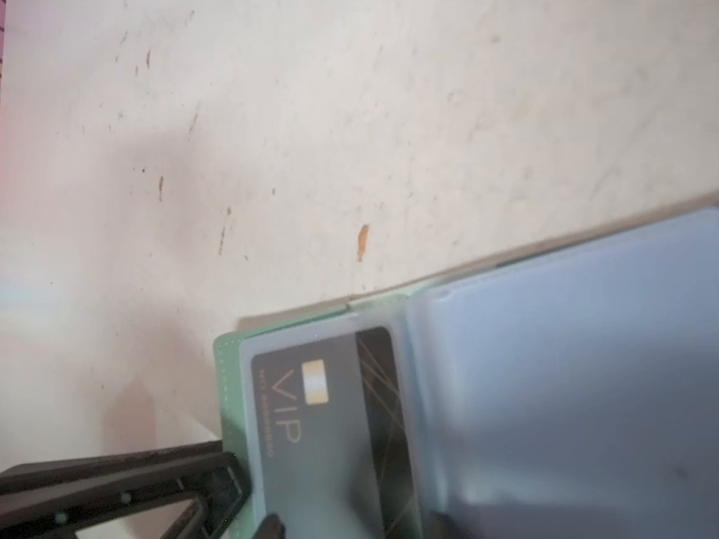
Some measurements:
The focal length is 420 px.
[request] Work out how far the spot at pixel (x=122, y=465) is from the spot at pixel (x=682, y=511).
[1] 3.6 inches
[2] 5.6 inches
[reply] 2
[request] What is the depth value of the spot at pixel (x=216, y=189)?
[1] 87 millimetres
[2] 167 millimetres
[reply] 2
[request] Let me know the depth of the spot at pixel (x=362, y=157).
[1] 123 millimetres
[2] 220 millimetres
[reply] 1
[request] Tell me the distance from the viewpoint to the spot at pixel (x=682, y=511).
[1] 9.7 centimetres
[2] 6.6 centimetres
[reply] 2
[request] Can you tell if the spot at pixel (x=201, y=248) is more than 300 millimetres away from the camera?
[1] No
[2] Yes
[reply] 1
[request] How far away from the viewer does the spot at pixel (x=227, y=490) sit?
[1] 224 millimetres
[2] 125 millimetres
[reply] 2
